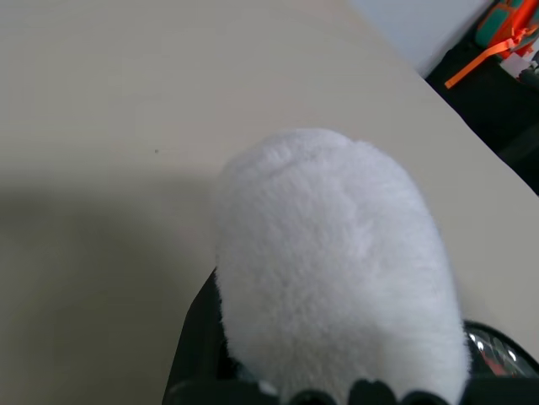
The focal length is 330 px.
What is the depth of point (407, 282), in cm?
6.6
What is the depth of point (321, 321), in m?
0.063
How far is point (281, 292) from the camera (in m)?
0.066
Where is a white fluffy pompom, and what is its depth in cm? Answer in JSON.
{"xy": [337, 261], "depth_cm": 6.7}
